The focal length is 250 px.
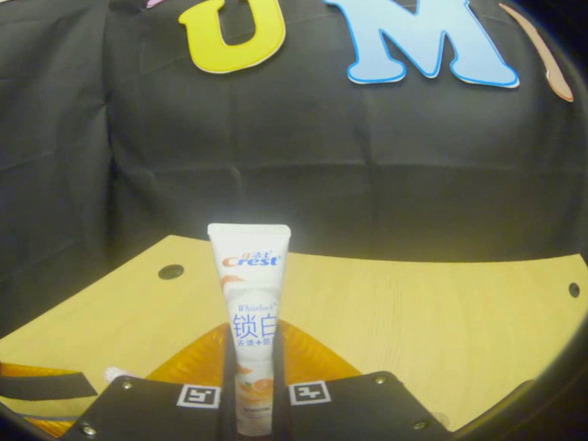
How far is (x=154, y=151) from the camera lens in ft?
2.056

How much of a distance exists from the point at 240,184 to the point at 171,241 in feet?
0.777

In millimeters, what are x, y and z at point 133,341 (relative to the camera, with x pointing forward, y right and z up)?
(247, -211, -198)

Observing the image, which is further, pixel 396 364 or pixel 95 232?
pixel 95 232

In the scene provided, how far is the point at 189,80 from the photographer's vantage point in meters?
0.505

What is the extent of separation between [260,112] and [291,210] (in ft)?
0.851

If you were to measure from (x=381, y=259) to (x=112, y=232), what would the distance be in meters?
0.928

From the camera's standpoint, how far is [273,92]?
461 mm

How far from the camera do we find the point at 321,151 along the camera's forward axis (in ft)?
1.561

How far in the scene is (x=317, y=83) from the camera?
0.424m

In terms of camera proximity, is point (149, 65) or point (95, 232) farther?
point (95, 232)

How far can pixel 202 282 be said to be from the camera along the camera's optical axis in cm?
39.8

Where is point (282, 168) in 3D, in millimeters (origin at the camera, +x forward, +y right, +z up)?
(519, -24, 126)

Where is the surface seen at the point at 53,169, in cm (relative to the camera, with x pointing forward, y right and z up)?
(50.5, -79.4, 19.0)

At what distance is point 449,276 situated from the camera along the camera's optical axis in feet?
1.156

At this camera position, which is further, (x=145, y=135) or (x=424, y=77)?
(x=145, y=135)

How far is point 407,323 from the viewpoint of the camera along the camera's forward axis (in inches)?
10.95

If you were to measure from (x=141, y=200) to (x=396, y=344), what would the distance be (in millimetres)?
842

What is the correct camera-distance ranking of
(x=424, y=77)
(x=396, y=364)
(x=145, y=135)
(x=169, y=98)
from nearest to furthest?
(x=396, y=364) → (x=424, y=77) → (x=169, y=98) → (x=145, y=135)

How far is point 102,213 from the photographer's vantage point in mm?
720

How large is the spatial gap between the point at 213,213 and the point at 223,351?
563 mm

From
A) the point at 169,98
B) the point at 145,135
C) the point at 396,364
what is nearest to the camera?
the point at 396,364

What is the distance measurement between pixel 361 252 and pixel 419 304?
217 mm
